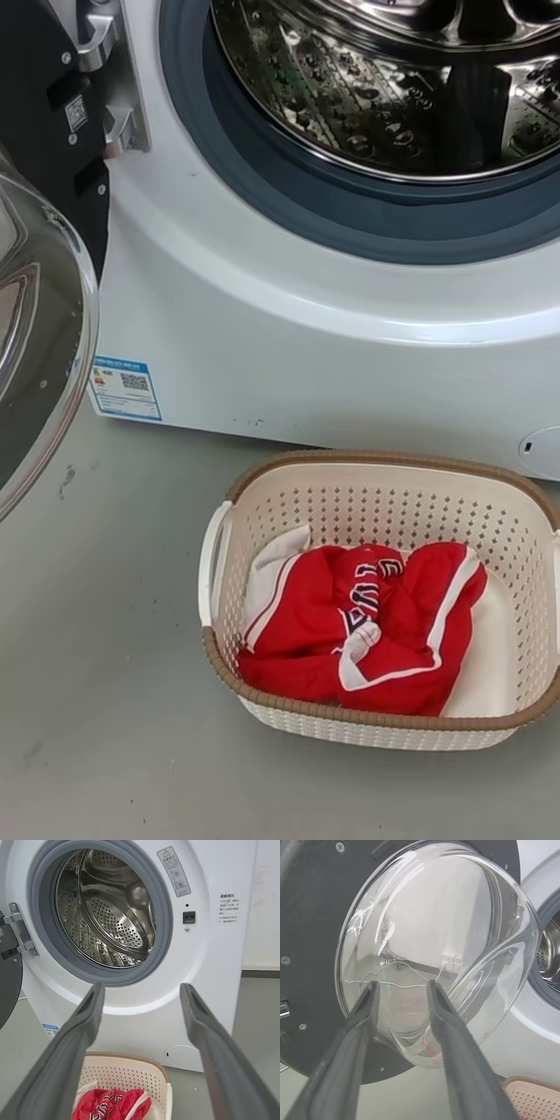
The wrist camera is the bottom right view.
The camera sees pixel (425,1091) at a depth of 61.1 cm.
